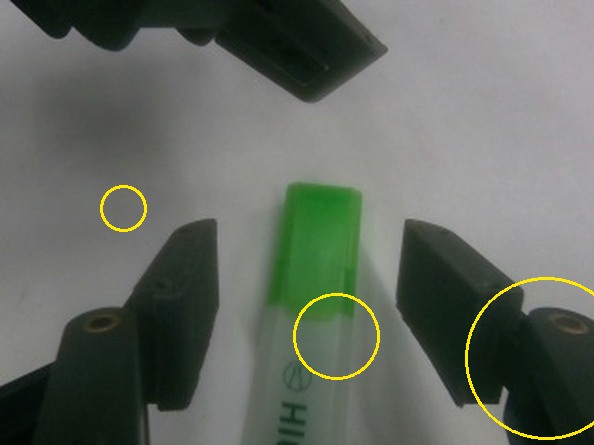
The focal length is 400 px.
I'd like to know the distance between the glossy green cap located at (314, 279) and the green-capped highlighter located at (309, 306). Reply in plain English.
The real-world distance between the glossy green cap located at (314, 279) and the green-capped highlighter located at (309, 306) is approximately 0.9 centimeters.
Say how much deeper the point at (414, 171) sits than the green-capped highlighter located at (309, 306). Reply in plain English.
How much farther the point at (414, 171) is than the green-capped highlighter located at (309, 306) from the camera: 2.4 centimeters.
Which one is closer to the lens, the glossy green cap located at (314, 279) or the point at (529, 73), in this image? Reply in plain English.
From the camera's viewpoint, the closer of the glossy green cap located at (314, 279) and the point at (529, 73) is the glossy green cap located at (314, 279).
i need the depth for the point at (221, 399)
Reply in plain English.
The camera is separated from the point at (221, 399) by 11.3 centimeters.
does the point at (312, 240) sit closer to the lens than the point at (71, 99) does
Yes.
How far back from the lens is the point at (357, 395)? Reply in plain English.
From the viewpoint of this photo, the point at (357, 395) is 11.3 centimeters away.
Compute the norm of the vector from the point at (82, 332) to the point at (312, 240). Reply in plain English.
A straight line from the point at (82, 332) to the point at (312, 240) would be 7.8 centimeters long.
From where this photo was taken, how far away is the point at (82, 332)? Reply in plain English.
The distance from the camera to the point at (82, 332) is 5.9 centimeters.
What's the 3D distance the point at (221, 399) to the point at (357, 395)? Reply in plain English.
distance from the point at (221, 399) to the point at (357, 395) is roughly 3.8 centimeters
